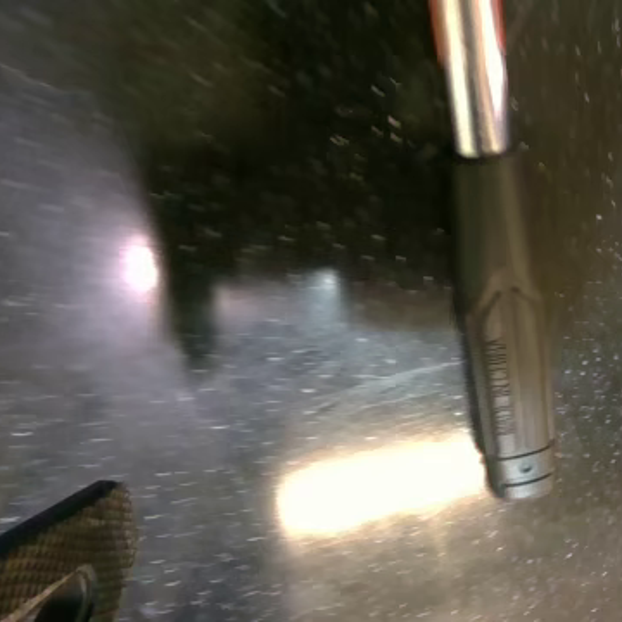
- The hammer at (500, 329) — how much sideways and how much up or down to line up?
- Right 23 millimeters / up 11 millimeters.
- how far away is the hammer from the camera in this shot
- Approx. 128 millimeters.
